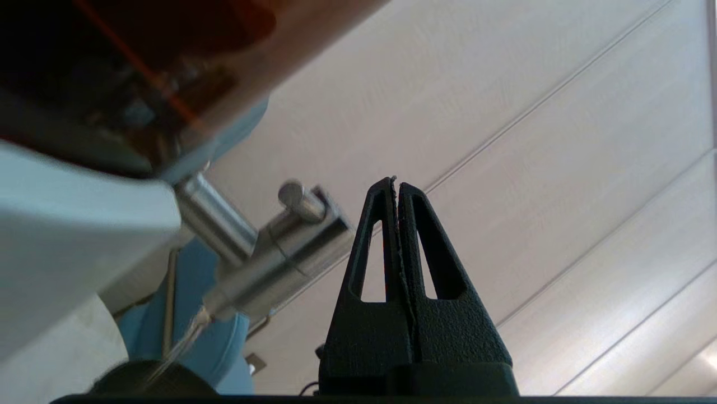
Q: Camera-to-spot at pixel [29, 357] range?
A: That's 12.1 in.
